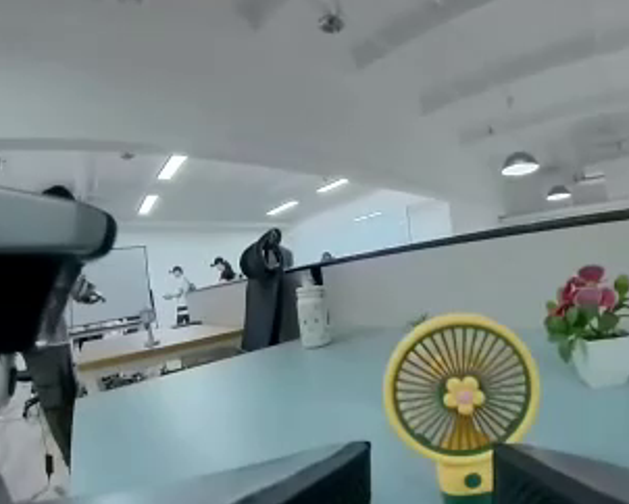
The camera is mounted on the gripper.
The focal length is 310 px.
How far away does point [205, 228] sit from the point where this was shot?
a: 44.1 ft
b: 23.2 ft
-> b
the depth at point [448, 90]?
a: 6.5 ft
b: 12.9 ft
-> b
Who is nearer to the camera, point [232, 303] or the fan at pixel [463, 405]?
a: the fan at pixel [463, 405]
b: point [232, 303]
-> a
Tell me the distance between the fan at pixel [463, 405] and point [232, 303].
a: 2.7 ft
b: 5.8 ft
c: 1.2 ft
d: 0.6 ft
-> b
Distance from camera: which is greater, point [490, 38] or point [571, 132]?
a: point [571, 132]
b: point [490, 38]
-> a
